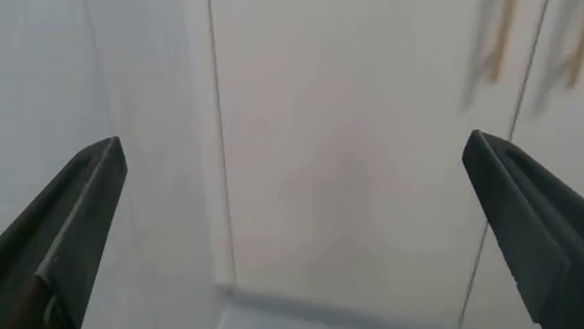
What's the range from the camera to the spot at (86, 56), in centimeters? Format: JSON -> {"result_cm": 44.7}
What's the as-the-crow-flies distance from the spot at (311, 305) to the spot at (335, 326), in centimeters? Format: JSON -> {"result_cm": 6.9}
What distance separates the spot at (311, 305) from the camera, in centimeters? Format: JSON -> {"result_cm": 87.6}
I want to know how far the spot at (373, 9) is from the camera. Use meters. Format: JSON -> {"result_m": 0.549}
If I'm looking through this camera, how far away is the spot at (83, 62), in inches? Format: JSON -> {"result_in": 17.5}
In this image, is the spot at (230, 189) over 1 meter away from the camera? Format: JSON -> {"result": false}
